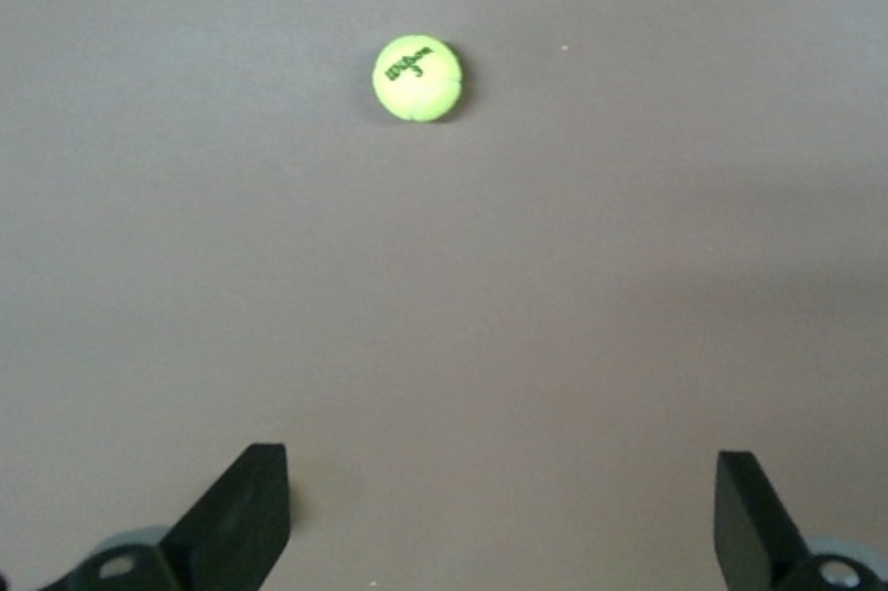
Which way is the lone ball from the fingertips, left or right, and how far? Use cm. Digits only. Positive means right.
-9.3
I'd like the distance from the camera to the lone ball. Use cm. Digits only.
56.3
